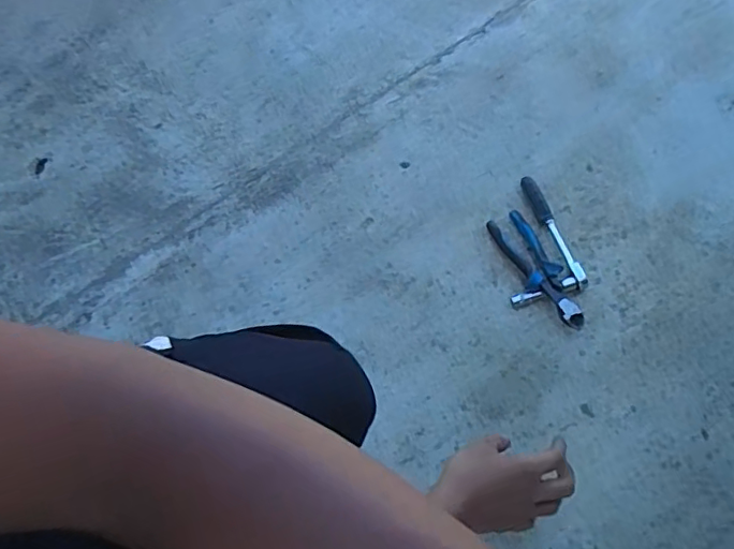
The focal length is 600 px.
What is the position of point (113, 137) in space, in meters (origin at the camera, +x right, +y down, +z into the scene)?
(-0.433, -0.233, 1.015)

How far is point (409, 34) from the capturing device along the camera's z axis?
43.06 inches

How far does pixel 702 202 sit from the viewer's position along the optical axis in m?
0.91

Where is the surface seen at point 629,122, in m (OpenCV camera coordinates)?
(0.434, -0.251, 0.986)

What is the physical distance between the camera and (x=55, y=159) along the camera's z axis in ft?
3.29

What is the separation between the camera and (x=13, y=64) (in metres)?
1.12

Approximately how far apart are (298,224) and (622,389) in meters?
0.51

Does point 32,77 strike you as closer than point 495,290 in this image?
No

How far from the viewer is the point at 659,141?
3.172ft

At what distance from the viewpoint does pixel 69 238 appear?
0.93 meters

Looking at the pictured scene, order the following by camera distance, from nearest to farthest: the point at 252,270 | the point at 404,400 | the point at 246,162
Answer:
1. the point at 404,400
2. the point at 252,270
3. the point at 246,162

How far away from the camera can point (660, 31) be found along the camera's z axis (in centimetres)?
106.9

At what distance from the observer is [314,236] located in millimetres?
903

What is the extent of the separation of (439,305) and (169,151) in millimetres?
522

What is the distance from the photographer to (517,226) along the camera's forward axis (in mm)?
893

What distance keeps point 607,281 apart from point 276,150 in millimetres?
554

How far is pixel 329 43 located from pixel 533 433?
2.512ft

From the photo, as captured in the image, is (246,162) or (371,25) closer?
(246,162)

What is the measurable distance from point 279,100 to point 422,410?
58.1 centimetres

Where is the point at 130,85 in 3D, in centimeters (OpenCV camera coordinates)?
(-42.6, -34.1, 107.1)

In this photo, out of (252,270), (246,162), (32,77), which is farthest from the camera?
(32,77)

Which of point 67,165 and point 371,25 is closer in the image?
point 67,165

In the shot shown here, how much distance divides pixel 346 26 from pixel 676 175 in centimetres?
63.3
